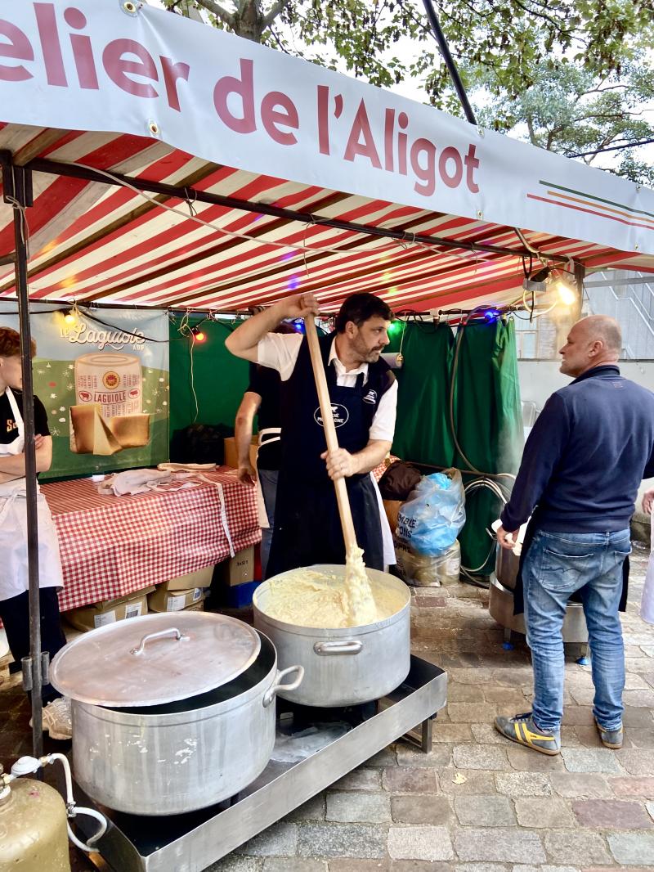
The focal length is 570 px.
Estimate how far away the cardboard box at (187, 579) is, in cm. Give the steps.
Endpoints: (166, 590), (213, 574)
True size ≈ 37.8 cm
Size in pixels = sqrt((213 - 166)^2 + (590 - 574)^2) = 50 px
Depth = focal length * true size / size in pixels = 570 * 37.8 / 50 = 430.9 cm
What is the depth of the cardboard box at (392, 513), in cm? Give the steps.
Endpoints: (399, 501), (391, 532)
True size ≈ 30.3 cm
Size in pixels = sqrt((399 - 391)^2 + (532 - 501)^2) = 32 px
Depth = focal length * true size / size in pixels = 570 * 30.3 / 32 = 539.7 cm
